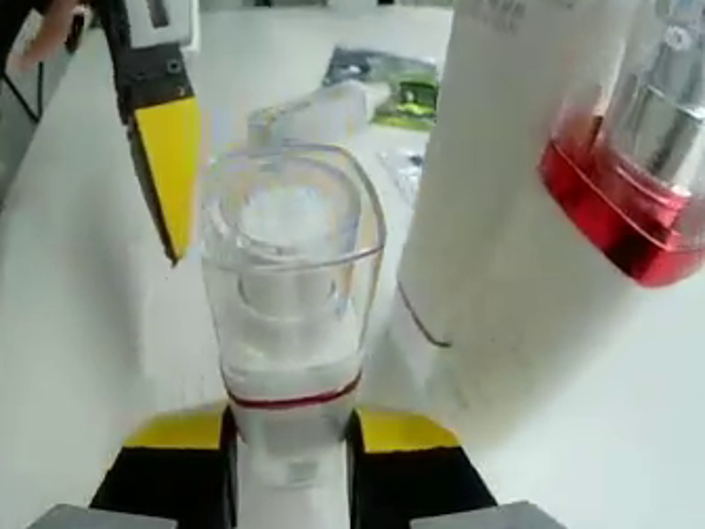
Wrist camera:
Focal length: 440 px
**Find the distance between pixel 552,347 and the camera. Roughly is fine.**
9 cm

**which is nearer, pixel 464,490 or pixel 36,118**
pixel 464,490

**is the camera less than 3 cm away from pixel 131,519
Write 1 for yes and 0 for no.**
0

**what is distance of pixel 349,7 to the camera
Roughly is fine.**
56 cm

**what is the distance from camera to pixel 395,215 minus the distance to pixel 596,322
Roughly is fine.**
18 cm

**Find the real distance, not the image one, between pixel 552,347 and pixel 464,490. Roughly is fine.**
3 cm

